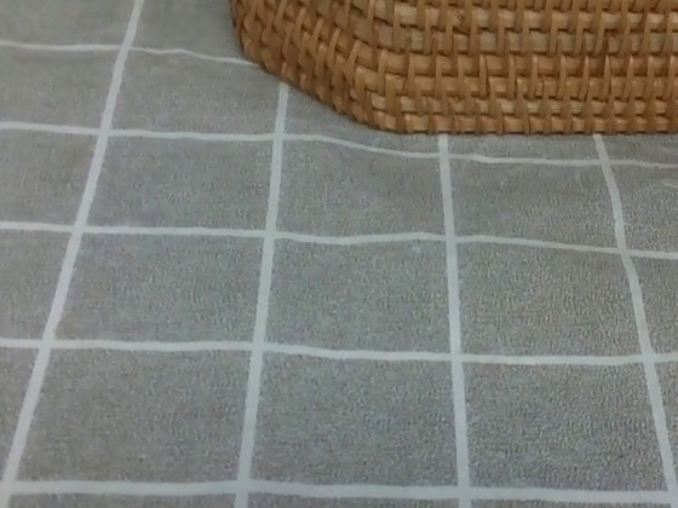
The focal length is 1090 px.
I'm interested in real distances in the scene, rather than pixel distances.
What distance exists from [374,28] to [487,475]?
132 mm

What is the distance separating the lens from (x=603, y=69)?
12.49 inches

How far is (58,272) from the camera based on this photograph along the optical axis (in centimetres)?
28.4

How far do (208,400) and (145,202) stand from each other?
0.071 meters

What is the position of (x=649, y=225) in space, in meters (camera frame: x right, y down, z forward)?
(0.088, -0.008, 0.305)

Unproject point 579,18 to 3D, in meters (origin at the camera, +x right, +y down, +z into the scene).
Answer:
(0.068, -0.066, 0.305)

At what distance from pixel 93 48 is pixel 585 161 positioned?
15.6 cm

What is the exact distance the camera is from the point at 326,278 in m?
0.285

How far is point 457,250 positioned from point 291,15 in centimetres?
8.7

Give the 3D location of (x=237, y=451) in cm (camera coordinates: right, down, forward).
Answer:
(-2.2, 4.4, 24.5)

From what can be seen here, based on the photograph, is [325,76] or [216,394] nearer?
[216,394]

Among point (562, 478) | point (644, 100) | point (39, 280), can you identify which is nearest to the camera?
point (562, 478)

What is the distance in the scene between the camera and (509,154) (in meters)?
0.326

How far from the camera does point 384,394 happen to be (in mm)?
258

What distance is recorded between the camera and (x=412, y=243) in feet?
0.972

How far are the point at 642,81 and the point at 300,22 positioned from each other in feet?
0.335

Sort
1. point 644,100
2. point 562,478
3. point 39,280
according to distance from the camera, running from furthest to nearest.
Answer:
point 644,100 → point 39,280 → point 562,478

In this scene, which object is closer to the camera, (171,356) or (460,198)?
(171,356)

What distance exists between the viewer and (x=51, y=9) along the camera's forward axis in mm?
366

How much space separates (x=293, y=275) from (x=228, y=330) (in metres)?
0.025

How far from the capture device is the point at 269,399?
25.6 centimetres

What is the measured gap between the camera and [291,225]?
0.981ft

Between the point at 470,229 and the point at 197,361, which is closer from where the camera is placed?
the point at 197,361
